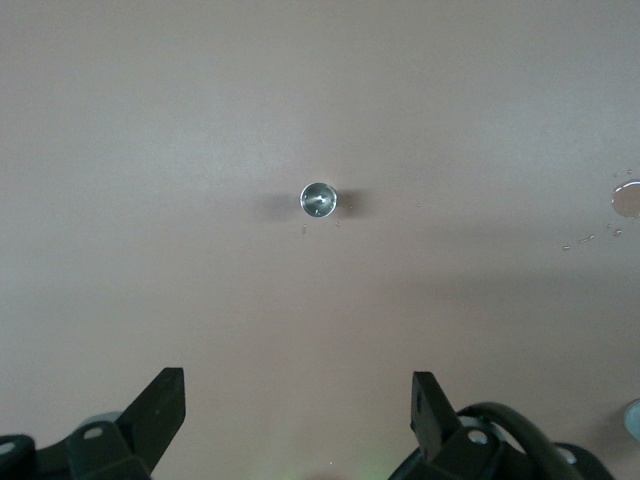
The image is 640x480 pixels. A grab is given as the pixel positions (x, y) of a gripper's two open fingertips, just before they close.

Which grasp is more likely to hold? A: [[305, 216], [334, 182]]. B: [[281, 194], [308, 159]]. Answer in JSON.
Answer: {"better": "A", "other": "misses"}

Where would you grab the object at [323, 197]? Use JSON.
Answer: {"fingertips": [[308, 177], [330, 221]]}

